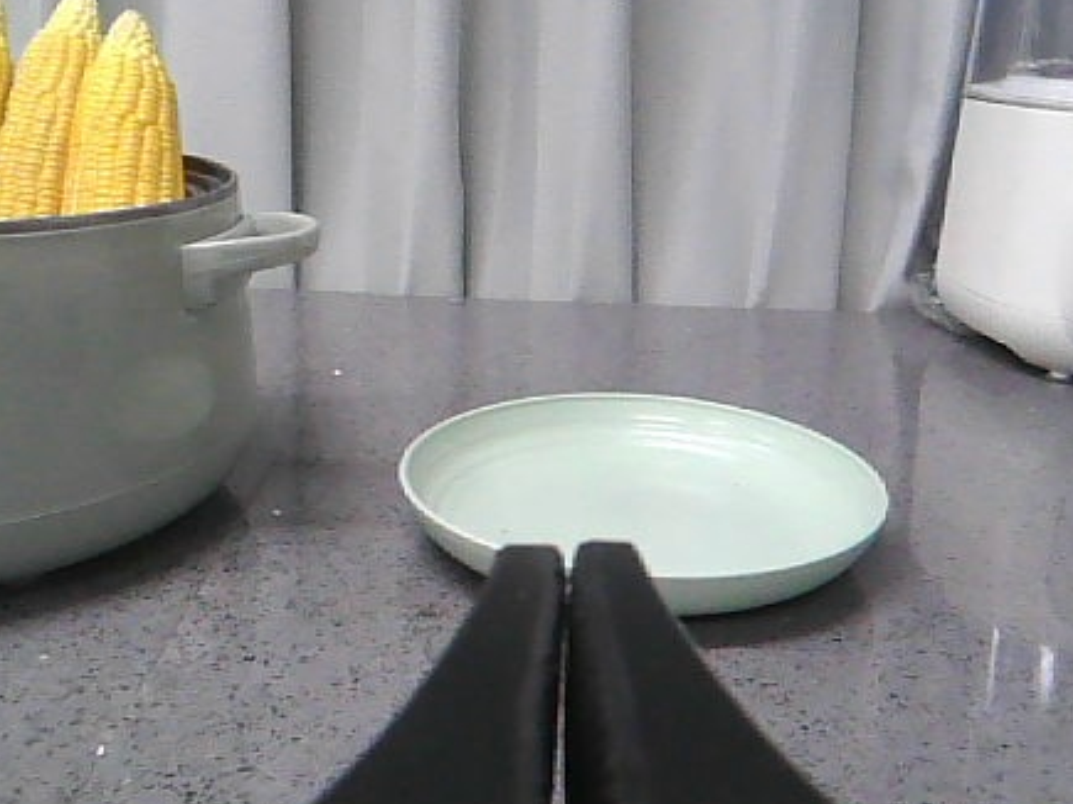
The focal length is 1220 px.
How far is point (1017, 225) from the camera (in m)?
0.748
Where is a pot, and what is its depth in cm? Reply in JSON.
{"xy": [16, 393], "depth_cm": 39.8}
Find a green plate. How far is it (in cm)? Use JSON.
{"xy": [746, 509], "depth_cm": 52.0}
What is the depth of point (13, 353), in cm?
39.5
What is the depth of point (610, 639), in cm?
9.5
